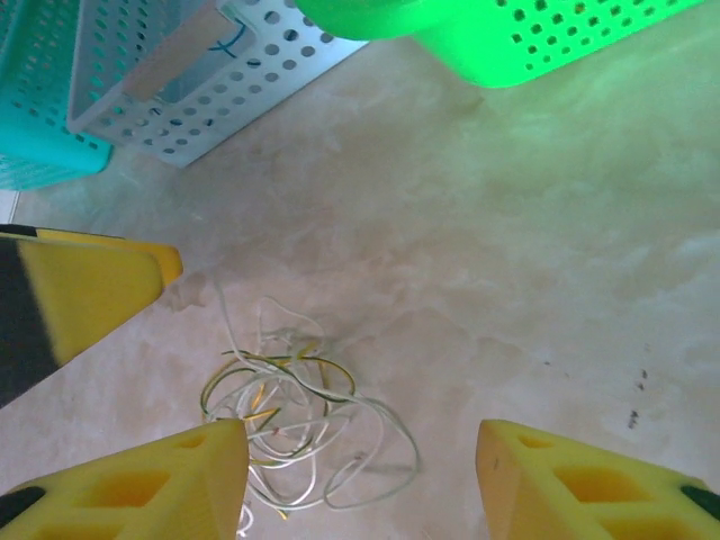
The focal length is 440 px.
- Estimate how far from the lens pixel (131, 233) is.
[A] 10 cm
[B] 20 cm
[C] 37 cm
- [C]
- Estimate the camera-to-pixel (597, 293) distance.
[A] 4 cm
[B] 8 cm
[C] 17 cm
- [C]
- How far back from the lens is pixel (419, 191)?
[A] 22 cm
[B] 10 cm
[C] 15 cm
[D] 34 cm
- [A]
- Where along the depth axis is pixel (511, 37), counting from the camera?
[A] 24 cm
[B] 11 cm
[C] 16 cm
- [C]
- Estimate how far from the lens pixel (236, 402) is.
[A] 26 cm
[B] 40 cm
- [A]
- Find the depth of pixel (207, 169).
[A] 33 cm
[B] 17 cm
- [A]
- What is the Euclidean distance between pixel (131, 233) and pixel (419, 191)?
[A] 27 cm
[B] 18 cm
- [A]
